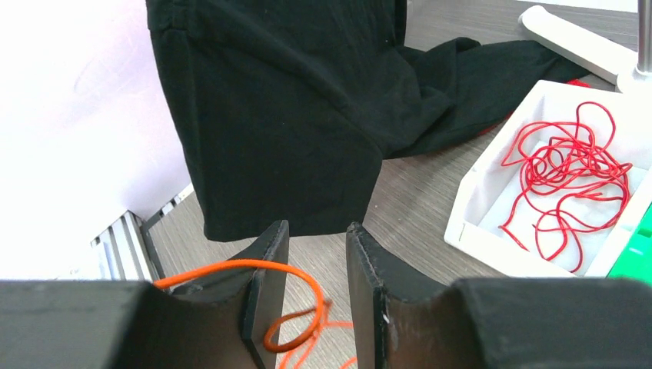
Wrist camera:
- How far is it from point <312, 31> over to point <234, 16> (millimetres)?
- approx 93 millimeters
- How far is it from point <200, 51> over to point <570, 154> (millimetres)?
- approx 341 millimeters
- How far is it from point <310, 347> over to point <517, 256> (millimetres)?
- approx 208 millimeters
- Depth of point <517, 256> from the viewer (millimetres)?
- Its depth is about 281 millimeters.
